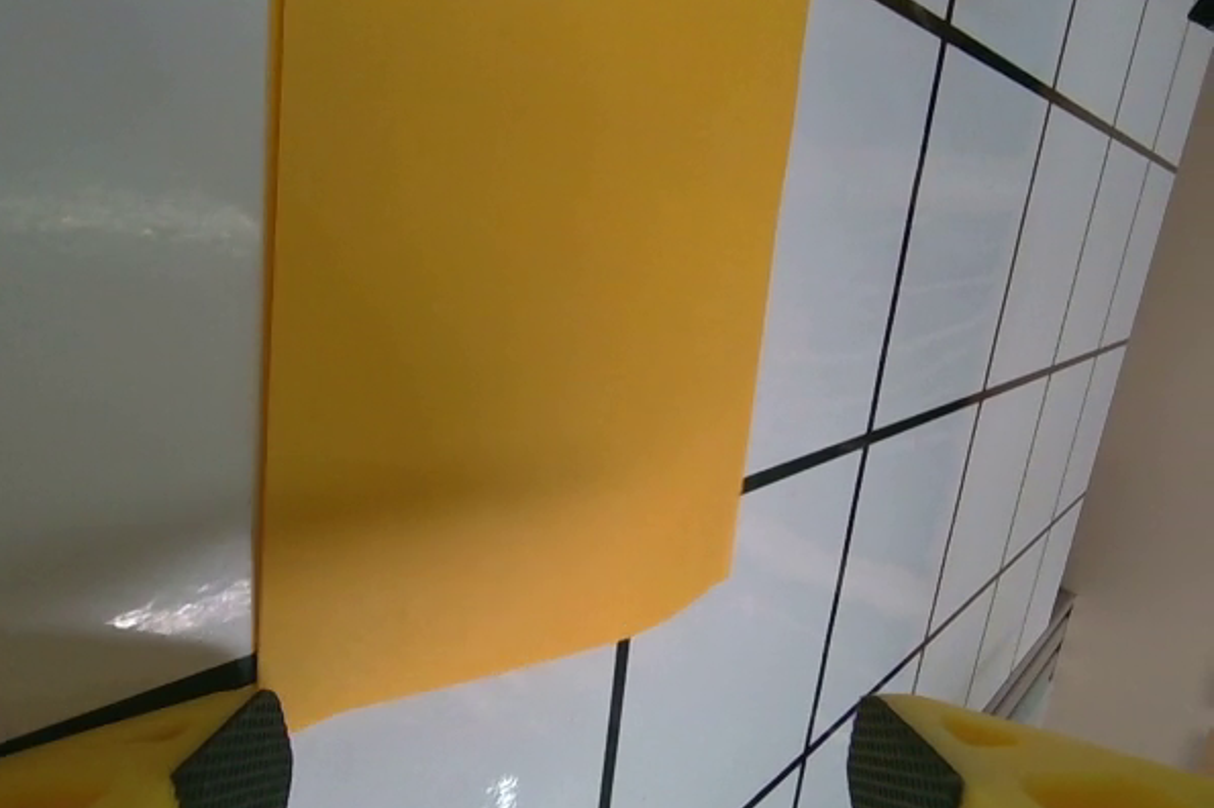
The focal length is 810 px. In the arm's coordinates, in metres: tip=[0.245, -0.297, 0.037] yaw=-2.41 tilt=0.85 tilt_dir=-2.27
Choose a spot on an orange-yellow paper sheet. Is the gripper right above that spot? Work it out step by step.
Orange-yellow paper sheet: at (531, 143)
Going straight down, the gripper lands at: (415, 635)
Error right in the image ≈ 0.023 m
Error up in the image ≈ 0.063 m
Image right, in the arm's axes = (cos(yaw), sin(yaw)) = (cos(-2.41), sin(-2.41)) = (-0.744, -0.668)
Image up, in the arm's axes = (-sin(yaw), cos(yaw)) = (0.668, -0.744)
Move = error right * image right + error up * image up = 0.023 * (-0.744, -0.668) + 0.063 * (0.668, -0.744) = (0.025, -0.062) m
New position = tip + move = (0.245, -0.297) + (0.025, -0.062) = (0.270, -0.359) m
Distance to move = sqrt(0.025^2 + (-0.062)^2) = 0.067 m
Lined up (within 0.02 m)? 0.067 >= 0.02, so no
